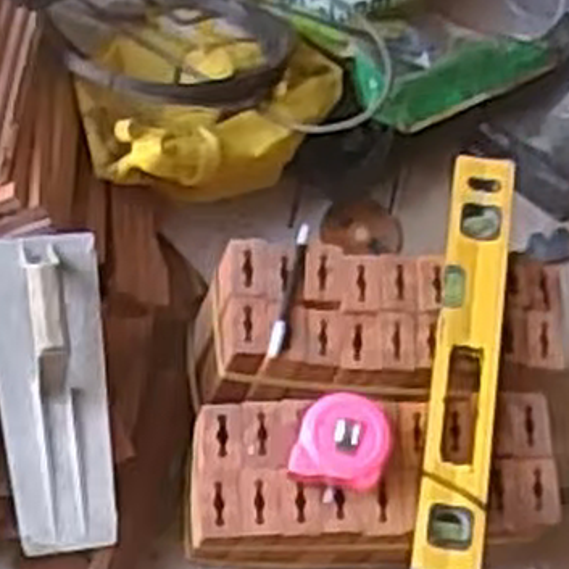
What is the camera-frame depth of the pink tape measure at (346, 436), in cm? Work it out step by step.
Edge pixels: (293, 444), (393, 443)
Actual size across the view ≈ 9.2 cm
Size in the image = √((393 - 293)² + (444 - 443)²) = 100 px
Focal length ≈ 1260 px
Distance = focal length · actual size / size in the image = 1260 · 9.2 / 100 = 115.9 cm
